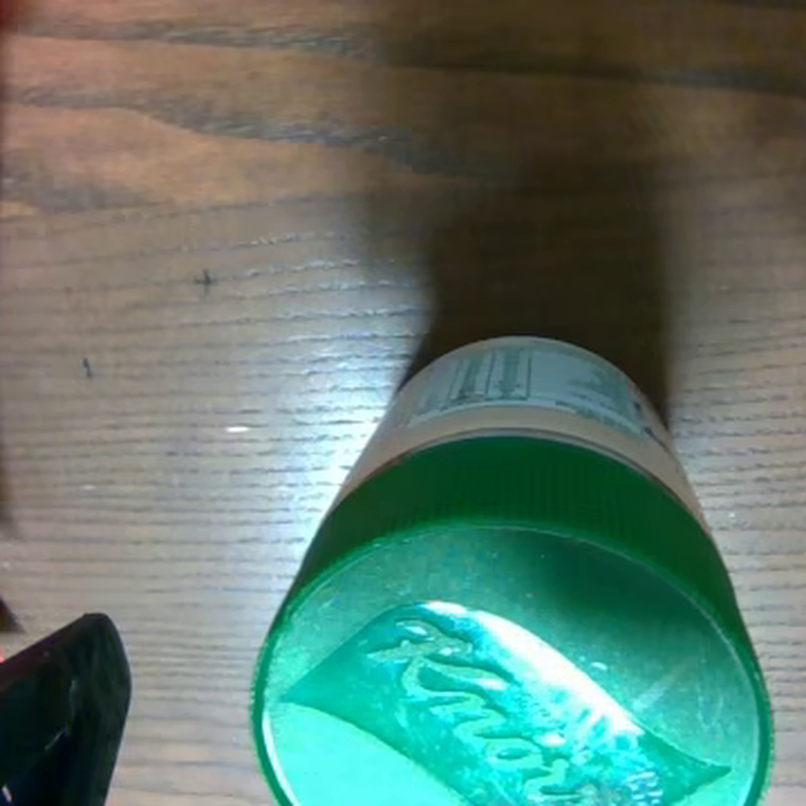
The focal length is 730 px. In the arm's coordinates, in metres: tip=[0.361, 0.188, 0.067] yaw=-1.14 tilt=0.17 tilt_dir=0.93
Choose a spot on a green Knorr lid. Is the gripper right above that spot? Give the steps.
Green Knorr lid: at (511, 661)
Going straight down, the gripper lands at: (475, 666)
Offset right in the image ≈ 0.005 m
Offset up in the image ≈ 0.004 m
Image right, in the arm's axes = (cos(yaw), sin(yaw)) = (cos(-1.14), sin(-1.14)) = (0.418, -0.909)
Image up, in the arm's axes = (-sin(yaw), cos(yaw)) = (0.909, 0.418)
Move = offset right × image right + offset up × image up = 0.005 × (0.418, -0.909) + 0.004 × (0.909, 0.418) = (0.006, -0.003) m
Goal = tip + move = (0.361, 0.188) + (0.006, -0.003) = (0.367, 0.185) m
Distance to move = √(0.006² + (-0.003)²) = 0.007 m
Lined up (within 0.02 m)? 0.007 < 0.02, so yes
